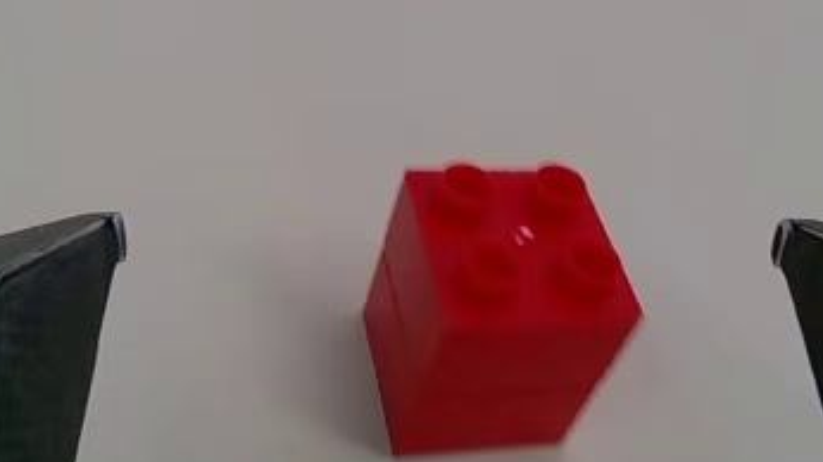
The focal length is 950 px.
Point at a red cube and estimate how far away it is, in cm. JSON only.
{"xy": [500, 306], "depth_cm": 13.3}
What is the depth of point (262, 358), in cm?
15.5
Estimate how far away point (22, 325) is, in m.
0.074
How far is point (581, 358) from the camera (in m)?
0.139
